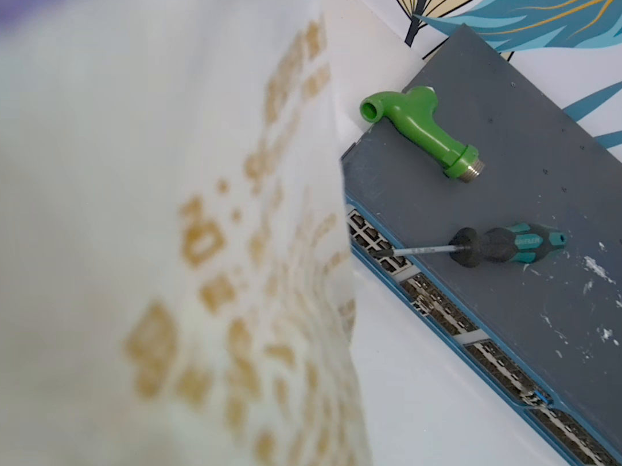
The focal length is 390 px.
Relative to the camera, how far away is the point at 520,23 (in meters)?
0.47

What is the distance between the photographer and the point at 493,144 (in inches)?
16.10

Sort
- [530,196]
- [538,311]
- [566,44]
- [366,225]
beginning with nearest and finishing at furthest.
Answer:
[366,225] < [538,311] < [530,196] < [566,44]

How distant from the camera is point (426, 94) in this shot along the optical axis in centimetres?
35.4

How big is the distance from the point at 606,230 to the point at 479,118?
0.507 feet

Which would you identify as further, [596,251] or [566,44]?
[566,44]

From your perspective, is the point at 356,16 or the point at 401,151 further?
the point at 356,16

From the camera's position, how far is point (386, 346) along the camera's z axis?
0.32 metres

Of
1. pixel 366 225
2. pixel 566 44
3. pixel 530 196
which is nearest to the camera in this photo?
pixel 366 225

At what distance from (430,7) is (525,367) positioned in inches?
14.97

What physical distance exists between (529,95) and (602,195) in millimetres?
117

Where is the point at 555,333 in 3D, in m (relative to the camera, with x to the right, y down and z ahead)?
(0.183, 0.074, 0.345)

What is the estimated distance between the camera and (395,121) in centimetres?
34.8

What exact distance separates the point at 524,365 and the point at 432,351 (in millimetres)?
60

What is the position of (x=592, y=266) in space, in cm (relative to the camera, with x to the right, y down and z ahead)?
(24.0, 2.9, 40.1)

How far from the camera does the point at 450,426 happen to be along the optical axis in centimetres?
32.0

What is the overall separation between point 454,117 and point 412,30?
0.18 m

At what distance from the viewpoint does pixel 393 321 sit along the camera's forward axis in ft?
1.10

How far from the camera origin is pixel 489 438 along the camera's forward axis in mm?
333

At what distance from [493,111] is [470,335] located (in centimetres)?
21.7

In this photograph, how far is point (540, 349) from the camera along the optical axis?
331 mm

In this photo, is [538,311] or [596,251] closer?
[538,311]

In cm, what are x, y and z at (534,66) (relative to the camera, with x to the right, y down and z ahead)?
(23.3, -16.8, 48.6)
